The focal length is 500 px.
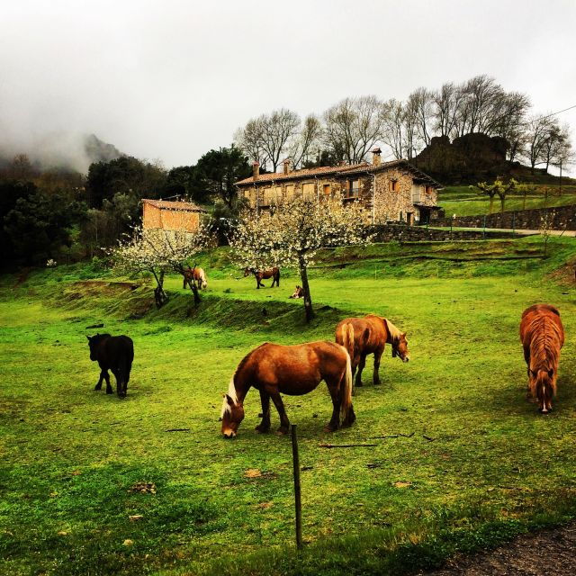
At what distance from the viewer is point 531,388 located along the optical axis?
1023cm

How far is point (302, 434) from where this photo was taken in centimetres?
1000

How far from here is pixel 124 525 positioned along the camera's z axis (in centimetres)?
662

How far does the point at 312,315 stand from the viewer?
23219mm

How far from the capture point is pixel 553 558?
199 inches

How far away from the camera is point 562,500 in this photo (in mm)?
6094

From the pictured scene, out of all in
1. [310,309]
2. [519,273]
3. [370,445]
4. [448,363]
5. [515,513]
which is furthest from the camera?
[519,273]

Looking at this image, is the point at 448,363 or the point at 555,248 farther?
the point at 555,248

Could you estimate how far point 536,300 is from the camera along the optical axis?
22.3 meters

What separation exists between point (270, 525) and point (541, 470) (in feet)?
13.1

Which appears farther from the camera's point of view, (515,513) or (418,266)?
(418,266)

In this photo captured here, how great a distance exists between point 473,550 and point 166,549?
3.47 m

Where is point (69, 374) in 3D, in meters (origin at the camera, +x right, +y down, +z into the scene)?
(-7.70, 3.06, 17.67)

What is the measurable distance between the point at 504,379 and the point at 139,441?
8.94 m

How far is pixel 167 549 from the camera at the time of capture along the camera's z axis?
592 centimetres

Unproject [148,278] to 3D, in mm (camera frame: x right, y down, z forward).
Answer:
(-12207, -830, 43969)

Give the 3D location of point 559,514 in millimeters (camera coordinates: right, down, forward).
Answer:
(3128, 2609, 5773)

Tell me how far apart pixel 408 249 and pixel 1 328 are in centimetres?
3075

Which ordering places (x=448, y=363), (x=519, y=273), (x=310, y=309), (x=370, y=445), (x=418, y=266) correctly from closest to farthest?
(x=370, y=445)
(x=448, y=363)
(x=310, y=309)
(x=519, y=273)
(x=418, y=266)

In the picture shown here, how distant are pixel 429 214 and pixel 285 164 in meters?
21.4

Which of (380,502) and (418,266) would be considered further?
(418,266)

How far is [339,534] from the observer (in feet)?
19.3

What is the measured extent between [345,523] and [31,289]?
5206 centimetres
